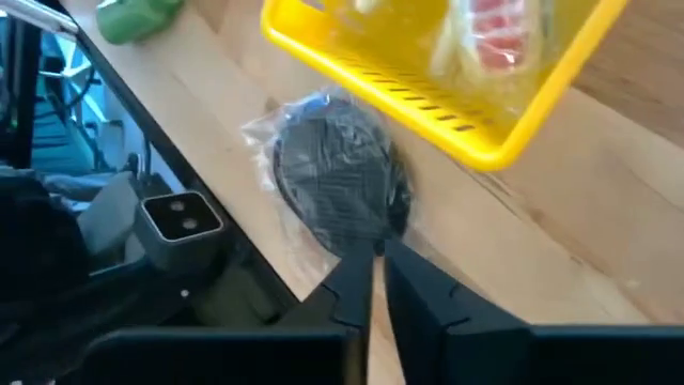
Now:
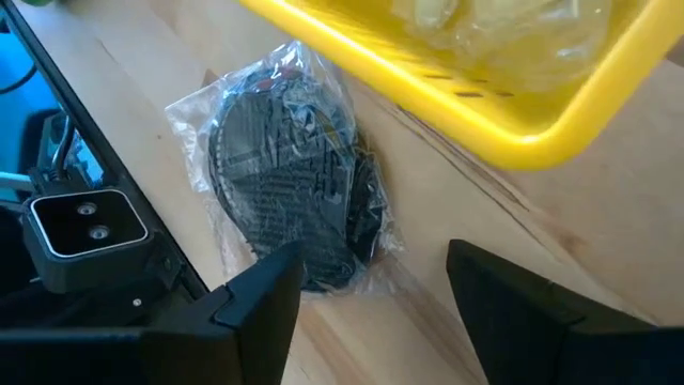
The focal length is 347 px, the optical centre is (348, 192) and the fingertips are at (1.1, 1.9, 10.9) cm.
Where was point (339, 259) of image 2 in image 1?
[382, 234]
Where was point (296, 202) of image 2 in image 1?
[347, 195]
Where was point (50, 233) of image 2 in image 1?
[158, 224]
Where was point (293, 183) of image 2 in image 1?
[344, 182]
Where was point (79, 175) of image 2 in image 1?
[160, 179]
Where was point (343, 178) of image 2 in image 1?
[383, 177]
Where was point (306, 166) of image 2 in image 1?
[354, 169]
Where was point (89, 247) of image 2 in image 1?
[184, 234]
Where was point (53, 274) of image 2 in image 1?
[162, 254]
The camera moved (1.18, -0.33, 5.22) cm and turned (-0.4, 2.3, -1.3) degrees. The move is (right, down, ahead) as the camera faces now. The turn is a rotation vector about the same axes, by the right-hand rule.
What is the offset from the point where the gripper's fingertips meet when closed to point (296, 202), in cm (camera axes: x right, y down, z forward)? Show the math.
Same point in image 1: (347, 195)
Lens distortion: small
Corrected for the turn = (347, 195) rotated by (0.4, -2.3, 1.3) degrees = (333, 192)
Shift in x = 333 − 296 = 37 px
Pixels from centre = 333 − 348 = -15 px
Depth = (focal length × move right − pixels from centre × move ahead) ÷ shift = (347 × 1.18 − (-15) × 5.22) ÷ 37 = (409.46 − (-78.3)) ÷ 37 = 487.76 ÷ 37 = 13.2 cm
Right of the camera = (x − centre x) × depth ÷ focal length = (296 − 348) × 13.2 ÷ 347 = -2.0 cm
Down from the camera = (y − centre y) × depth ÷ focal length = (202 − 192) × 13.2 ÷ 347 = 0.4 cm
From the fingertips = (right, down, depth) − fingertips = (-2.0, 0.4, 13.2) − (1.1, 1.9, 10.9) = (-3.1, -1.5, 2.3) cm
Is that point where the fingertips would close? no
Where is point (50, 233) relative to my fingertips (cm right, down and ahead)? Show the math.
Same point in image 1: (158, 224)
Lens distortion: small
Corrected for the turn = (158, 224) rotated by (0.4, -2.3, 1.3) degrees = (139, 218)
Shift in x = 139 − 50 = 89 px
Pixels from centre = 139 − 348 = -209 px
Depth = (focal length × move right − pixels from centre × move ahead) ÷ shift = (347 × 1.18 − (-209) × 5.22) ÷ 89 = (409.46 − (-1090.98)) ÷ 89 = 1500.44 ÷ 89 = 16.9 cm
Right of the camera ≈ -14.7 cm
Down from the camera ≈ 2.0 cm
From the fingertips = (right, down, depth) − fingertips = (-14.7, 2.0, 16.9) − (1.1, 1.9, 10.9) = (-15.8, 0.1, 6.0) cm
Is that point where the fingertips would close? no
